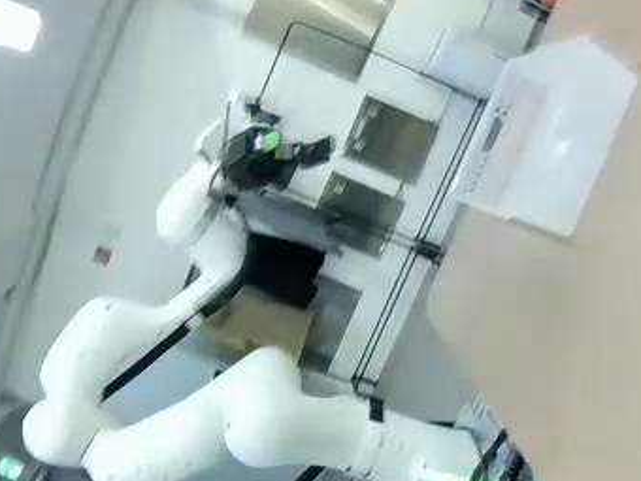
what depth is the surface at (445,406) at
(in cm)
310
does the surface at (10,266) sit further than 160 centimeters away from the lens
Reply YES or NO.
YES
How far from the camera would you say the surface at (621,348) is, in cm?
51
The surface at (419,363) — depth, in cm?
378
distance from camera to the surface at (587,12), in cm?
89
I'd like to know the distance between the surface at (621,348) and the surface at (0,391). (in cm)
469
